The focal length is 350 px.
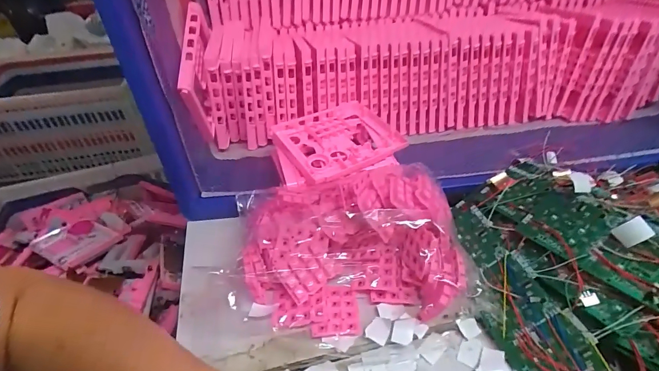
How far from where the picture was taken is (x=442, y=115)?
62.6cm

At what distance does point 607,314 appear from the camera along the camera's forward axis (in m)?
0.326

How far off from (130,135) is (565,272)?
182.2cm

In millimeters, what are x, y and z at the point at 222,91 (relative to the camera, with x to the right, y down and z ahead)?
(-168, -148, 554)

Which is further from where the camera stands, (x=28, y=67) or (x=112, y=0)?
(x=28, y=67)

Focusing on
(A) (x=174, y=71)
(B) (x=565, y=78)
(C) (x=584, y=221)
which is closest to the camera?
(C) (x=584, y=221)

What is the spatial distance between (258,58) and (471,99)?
1.183 ft

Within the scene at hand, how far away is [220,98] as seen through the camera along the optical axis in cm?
55.5

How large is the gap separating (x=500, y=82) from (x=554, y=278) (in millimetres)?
353

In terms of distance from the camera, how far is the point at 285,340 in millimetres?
365

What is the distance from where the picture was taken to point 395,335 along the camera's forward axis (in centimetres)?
36.0

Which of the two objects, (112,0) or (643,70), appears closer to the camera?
(112,0)

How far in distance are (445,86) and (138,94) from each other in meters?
0.452

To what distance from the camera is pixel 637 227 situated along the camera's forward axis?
1.103 ft

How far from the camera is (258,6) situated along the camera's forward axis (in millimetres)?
629

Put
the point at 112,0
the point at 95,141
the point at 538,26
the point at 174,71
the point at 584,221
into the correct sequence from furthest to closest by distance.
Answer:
the point at 95,141 → the point at 538,26 → the point at 174,71 → the point at 584,221 → the point at 112,0

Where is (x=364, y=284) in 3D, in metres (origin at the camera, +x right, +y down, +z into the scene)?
(0.039, 0.110, 0.394)

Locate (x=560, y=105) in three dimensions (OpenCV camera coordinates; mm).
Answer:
(405, -140, 623)

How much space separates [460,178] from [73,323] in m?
0.483

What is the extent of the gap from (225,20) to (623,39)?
64.0 cm

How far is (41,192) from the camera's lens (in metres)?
1.051

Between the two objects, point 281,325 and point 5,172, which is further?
point 5,172

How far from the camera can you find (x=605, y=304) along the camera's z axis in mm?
330
